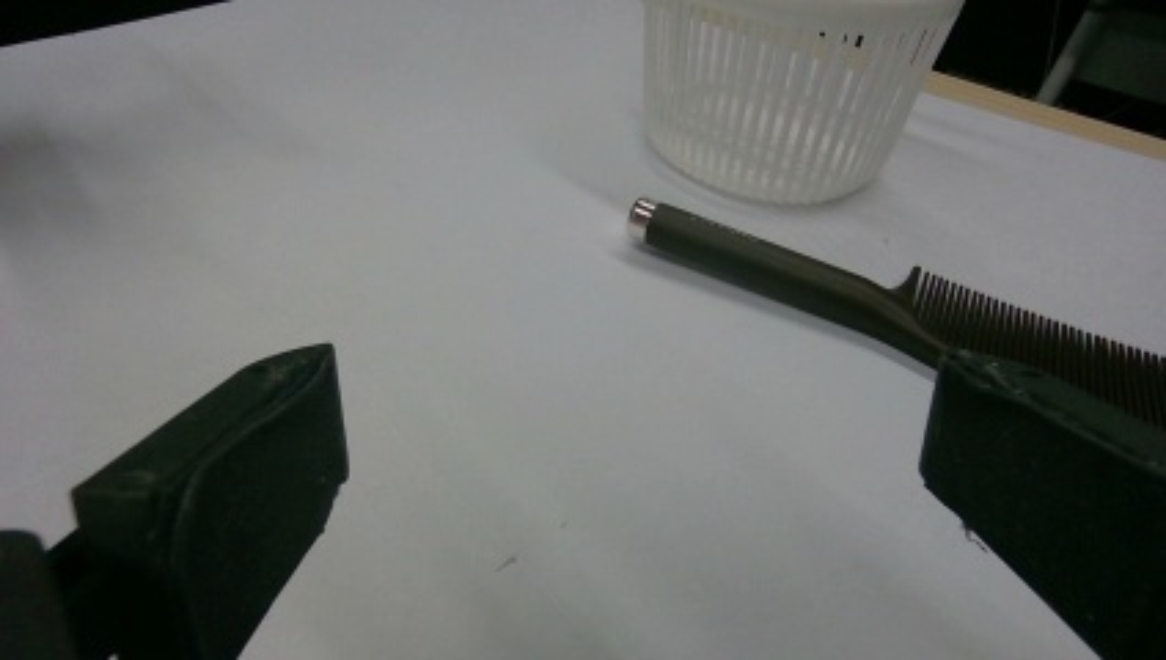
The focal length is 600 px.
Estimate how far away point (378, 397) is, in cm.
20.8
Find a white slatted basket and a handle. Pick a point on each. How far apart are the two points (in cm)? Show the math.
White slatted basket: at (782, 78), depth ≈ 24.0 cm
Handle: at (765, 268), depth ≈ 23.3 cm
Difference across the image ≈ 7.8 cm
Depth difference = 24.0 − 23.3 = 0.7 cm
Distance = √(difference across the image² + depth difference²) = √(7.8² + 0.7²) = 7.8 cm
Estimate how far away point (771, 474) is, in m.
0.186
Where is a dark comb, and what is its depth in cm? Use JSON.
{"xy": [928, 317], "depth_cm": 22.5}
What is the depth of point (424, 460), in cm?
19.0
